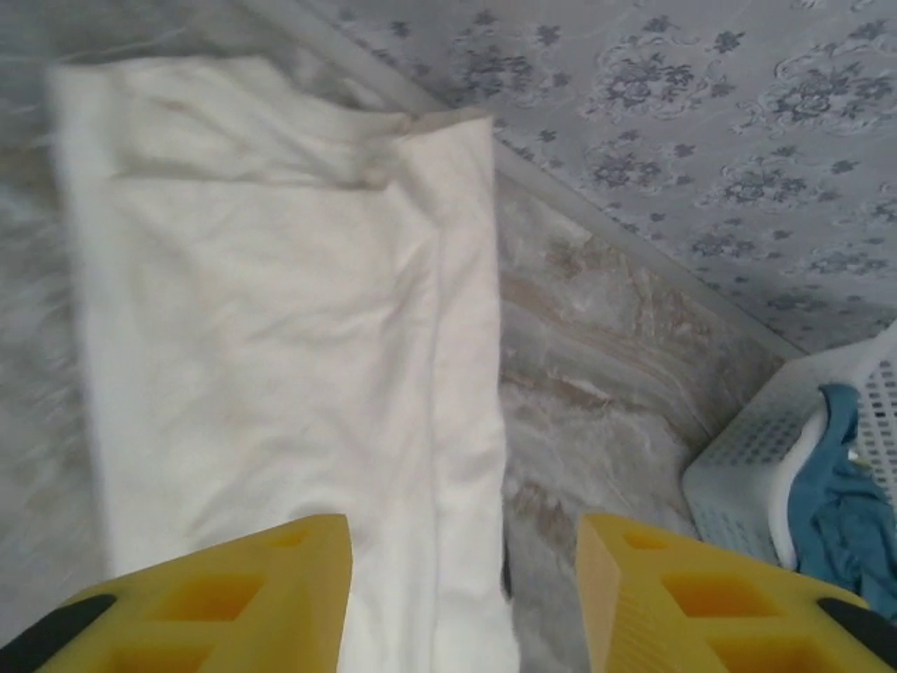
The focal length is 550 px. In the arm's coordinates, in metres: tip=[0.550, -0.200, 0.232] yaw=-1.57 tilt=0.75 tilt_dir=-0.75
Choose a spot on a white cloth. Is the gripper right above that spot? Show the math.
White cloth: at (288, 279)
Going straight down, the gripper lands at: (236, 434)
Gap right in the picture: about 0.023 m
Gap up in the picture: about 0.080 m
Picture right, in the arm's axes = (cos(yaw), sin(yaw)) = (cos(-1.57), sin(-1.57)) = (0.001, -1.000)
Picture up, in the arm's axes = (-sin(yaw), cos(yaw)) = (1.000, 0.001)
Move = gap right * picture right + gap up * picture up = 0.023 * (0.001, -1.000) + 0.080 * (1.000, 0.001) = (0.080, -0.023) m
New position = tip + move = (0.550, -0.200) + (0.080, -0.023) = (0.630, -0.223) m
Distance to move = sqrt(0.080^2 + (-0.023)^2) = 0.083 m
Lined up (within 0.02 m)? 0.083 >= 0.02, so no
